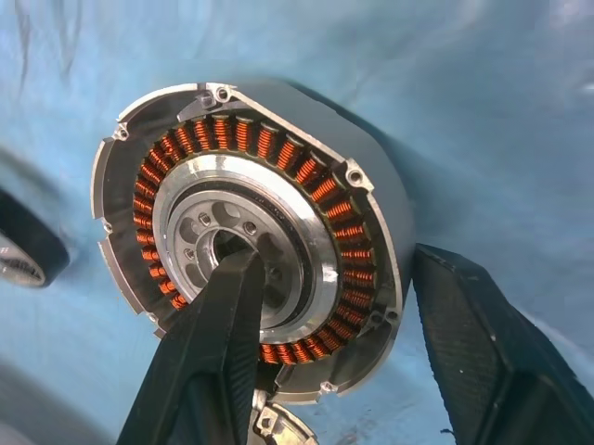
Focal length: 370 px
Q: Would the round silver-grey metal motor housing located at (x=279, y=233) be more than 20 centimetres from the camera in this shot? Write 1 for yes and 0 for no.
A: 0
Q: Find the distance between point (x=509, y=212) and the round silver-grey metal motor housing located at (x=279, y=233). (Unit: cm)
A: 6.1 centimetres
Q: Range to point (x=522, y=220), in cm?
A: 9.6 centimetres
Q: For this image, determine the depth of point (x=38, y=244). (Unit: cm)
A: 17.2 centimetres
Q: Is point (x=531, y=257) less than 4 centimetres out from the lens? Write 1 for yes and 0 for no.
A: 0
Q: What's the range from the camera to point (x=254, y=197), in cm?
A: 9.5 centimetres
